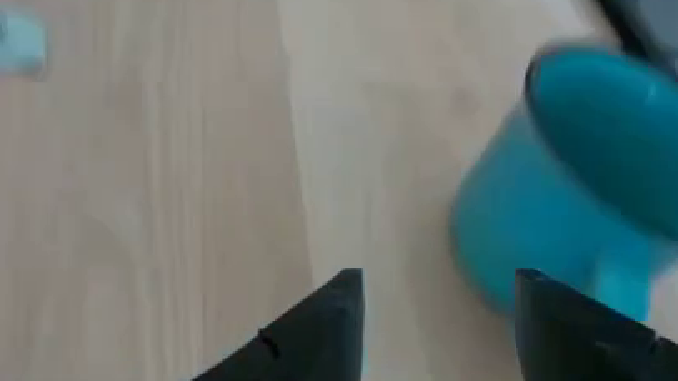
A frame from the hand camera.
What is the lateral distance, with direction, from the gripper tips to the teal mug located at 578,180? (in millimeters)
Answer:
60 mm to the right
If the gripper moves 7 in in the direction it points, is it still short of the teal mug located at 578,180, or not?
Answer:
No
